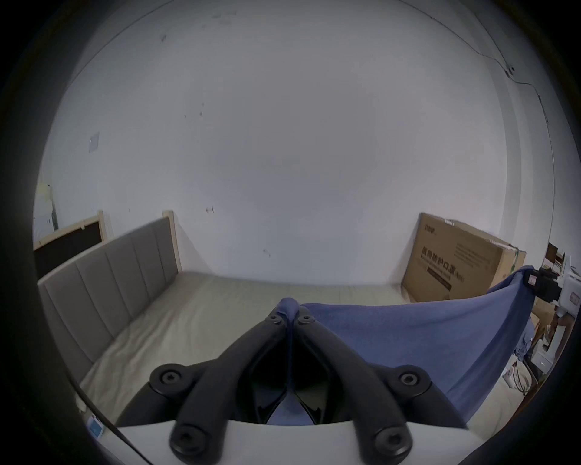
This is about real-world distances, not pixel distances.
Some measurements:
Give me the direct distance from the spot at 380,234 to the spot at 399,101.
32.5 inches.

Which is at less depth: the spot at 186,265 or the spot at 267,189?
The spot at 267,189.

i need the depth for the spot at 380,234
36.5 inches.

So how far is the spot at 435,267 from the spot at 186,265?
59.7 inches.

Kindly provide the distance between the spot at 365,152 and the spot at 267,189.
21.8 inches.

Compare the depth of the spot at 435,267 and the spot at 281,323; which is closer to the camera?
The spot at 281,323.

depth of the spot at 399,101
26.3 inches.

